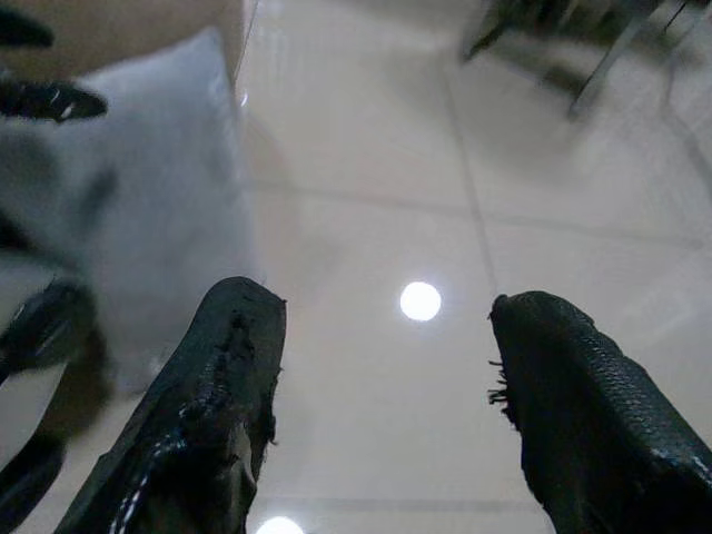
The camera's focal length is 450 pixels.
Input: Can you estimate how far the spot at column 282, row 213 is from the spot at column 526, row 223 in cm?
Output: 50.8
Input: Can you estimate how far the spot at column 452, row 249 is from the spot at column 114, row 382 in cm?
Output: 60.2
Input: Can you estimate how far the spot at column 689, row 249 is from the spot at column 71, row 194 in cm?
Output: 116.2
Input: Which of the spot at column 71, row 194 and the spot at column 282, row 213 is at the front, depth-wise?
Output: spot at column 71, row 194
Input: Relative to the camera, is the spot at column 689, row 249 farther off than the spot at column 452, row 249?
Output: yes
Input: What's the camera's distance to the spot at column 114, row 382 in cm?
Output: 59.6
Input: If I'm looking through this camera, how far away is the spot at column 392, row 261 in cm?
Output: 83.5
Input: What's the distance from my viewpoint to the spot at column 526, row 223 in cm?
Output: 95.4
